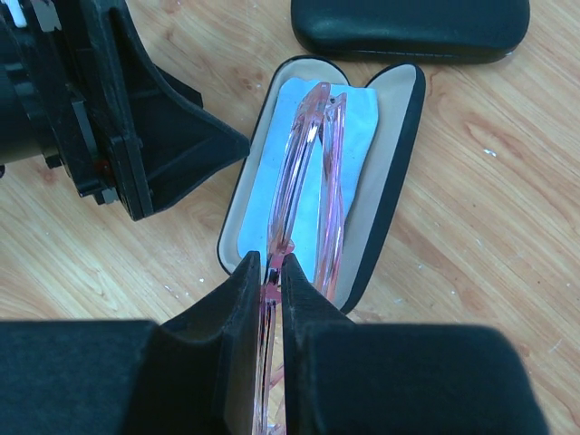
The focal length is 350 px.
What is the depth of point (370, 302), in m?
0.25
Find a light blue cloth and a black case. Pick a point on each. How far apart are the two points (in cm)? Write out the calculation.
Light blue cloth: pixel (361, 118), depth ≈ 24.0 cm
Black case: pixel (415, 31), depth ≈ 22.9 cm
Gap in the image plane ≈ 6.4 cm
Depth gap = 24.0 − 22.9 = 1.1 cm
Distance = √(gap in the image plane² + depth gap²) = √(6.4² + 1.1²) = 6.5 cm
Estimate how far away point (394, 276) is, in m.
0.25
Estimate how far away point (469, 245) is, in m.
0.25
